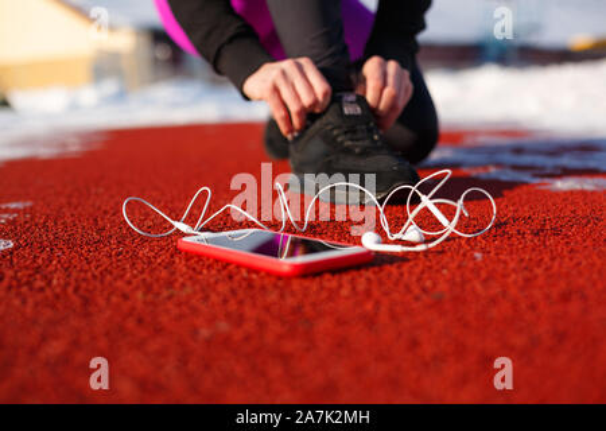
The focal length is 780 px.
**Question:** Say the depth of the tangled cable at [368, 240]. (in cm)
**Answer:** ~57.2 centimetres

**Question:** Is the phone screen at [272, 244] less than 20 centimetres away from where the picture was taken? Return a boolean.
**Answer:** False

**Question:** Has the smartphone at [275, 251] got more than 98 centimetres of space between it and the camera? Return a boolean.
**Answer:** False

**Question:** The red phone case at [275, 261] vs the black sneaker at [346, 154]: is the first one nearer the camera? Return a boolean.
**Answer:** True

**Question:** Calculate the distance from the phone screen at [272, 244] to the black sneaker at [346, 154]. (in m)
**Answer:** ~0.220 metres

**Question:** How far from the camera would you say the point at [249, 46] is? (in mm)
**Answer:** ~850 millimetres

